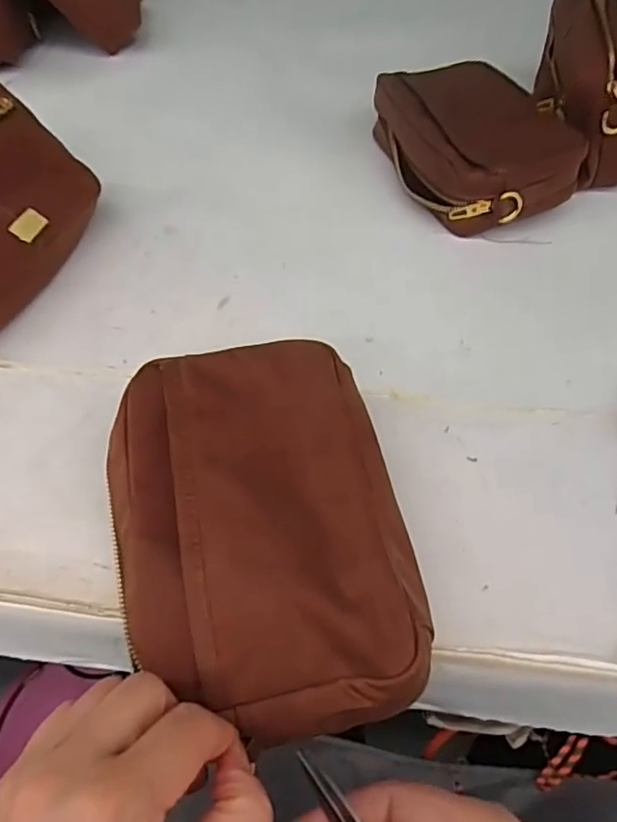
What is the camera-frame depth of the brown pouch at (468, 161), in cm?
51.6
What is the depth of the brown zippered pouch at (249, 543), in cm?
27.8
